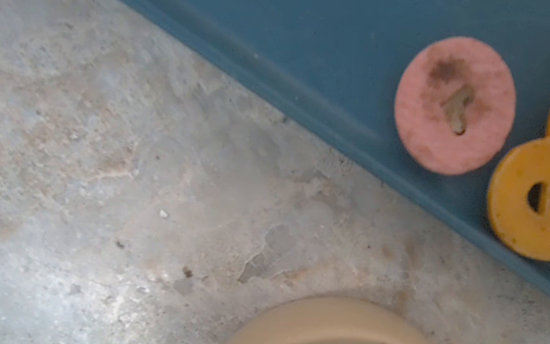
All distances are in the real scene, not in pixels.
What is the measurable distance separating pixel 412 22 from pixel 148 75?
6.8 centimetres

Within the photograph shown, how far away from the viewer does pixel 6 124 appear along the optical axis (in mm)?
118

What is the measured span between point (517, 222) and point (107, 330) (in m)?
0.12

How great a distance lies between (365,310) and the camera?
107 millimetres

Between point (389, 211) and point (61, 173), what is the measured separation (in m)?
0.09

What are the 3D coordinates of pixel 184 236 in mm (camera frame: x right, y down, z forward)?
(-24, 17, 117)

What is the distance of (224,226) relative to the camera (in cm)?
11.6

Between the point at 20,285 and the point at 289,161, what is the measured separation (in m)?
0.08

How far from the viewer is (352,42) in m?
0.11

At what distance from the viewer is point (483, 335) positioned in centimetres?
11.2

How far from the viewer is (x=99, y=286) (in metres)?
0.12

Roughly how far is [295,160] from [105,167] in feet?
0.16

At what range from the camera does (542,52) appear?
10.8 centimetres

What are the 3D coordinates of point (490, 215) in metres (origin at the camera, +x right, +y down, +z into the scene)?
(0.057, 0.010, 0.103)

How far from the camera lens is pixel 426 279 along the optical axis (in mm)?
113

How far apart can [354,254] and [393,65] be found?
48mm

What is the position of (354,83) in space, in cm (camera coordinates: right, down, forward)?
(2.1, -2.0, 11.1)

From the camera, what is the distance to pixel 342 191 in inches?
4.51
